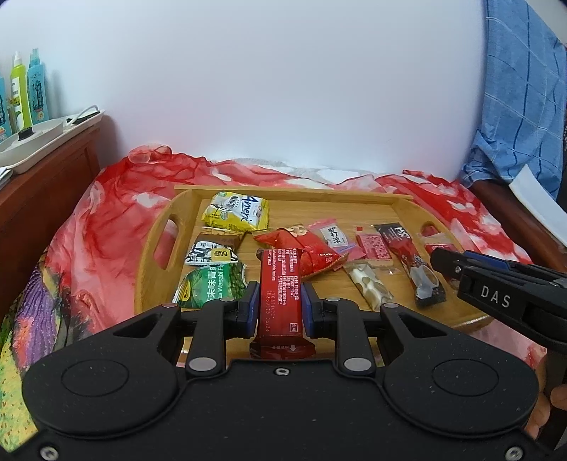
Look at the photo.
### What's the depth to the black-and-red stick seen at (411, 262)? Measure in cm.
27.3 centimetres.

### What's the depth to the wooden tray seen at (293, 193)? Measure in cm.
38.7 centimetres.

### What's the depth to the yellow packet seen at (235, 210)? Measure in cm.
32.5 centimetres.

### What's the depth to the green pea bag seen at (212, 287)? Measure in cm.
22.4 centimetres.

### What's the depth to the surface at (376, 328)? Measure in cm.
9.0 centimetres.

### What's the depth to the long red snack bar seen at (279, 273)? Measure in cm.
14.4 centimetres.

